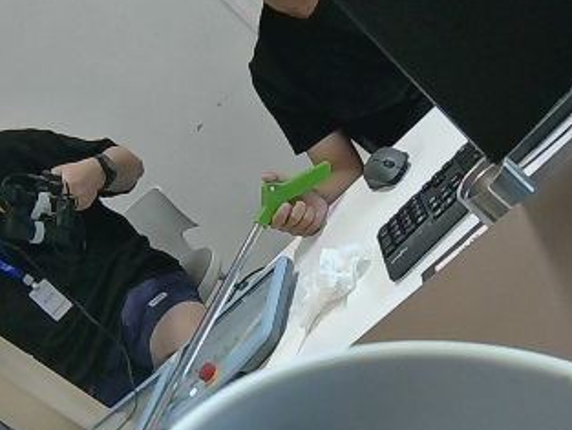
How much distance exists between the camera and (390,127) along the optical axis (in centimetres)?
162.4

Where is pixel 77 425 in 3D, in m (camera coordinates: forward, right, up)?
(1.638, -0.400, -0.406)

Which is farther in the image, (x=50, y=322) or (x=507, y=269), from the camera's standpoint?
(x=50, y=322)

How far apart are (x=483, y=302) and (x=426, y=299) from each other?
0.280ft

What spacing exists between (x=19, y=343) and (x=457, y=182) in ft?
3.953

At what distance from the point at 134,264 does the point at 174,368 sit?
54.5 centimetres

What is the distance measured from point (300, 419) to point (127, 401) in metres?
1.466

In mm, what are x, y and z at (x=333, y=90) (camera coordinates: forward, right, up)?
(1642, 92, 238)

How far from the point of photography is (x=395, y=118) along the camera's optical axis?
160.9 centimetres

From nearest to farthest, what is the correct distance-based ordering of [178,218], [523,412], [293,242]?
[523,412], [293,242], [178,218]

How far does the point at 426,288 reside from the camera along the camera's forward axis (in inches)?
28.53

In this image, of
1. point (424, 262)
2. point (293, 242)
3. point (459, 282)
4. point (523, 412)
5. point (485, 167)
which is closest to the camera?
point (523, 412)

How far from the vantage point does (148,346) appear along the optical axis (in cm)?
184.2

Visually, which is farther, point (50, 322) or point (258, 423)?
point (50, 322)

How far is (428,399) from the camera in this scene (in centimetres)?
15.3

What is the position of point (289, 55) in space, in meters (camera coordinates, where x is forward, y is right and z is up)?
(1.661, 0.009, 0.305)

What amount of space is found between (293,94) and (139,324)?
60.3 centimetres

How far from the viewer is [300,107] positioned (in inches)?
66.47

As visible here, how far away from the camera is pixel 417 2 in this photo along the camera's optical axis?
0.654 metres

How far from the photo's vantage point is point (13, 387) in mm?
1610

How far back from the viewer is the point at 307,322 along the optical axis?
117.3cm

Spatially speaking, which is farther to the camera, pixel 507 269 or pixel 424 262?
pixel 424 262

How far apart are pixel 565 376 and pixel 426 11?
21.78 inches
